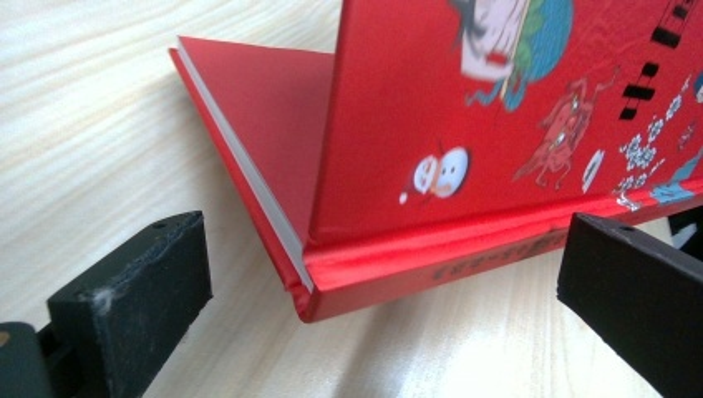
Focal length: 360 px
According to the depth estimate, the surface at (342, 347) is 13.7 centimeters from the camera.
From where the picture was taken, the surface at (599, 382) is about 16.0 centimeters away.
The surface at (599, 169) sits 12.3 centimeters from the camera.
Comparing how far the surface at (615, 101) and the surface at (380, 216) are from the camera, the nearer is the surface at (380, 216).
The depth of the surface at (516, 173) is 10.3 centimeters.
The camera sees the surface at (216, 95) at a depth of 12.7 centimeters.
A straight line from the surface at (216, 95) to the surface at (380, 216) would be 8.1 centimeters long.
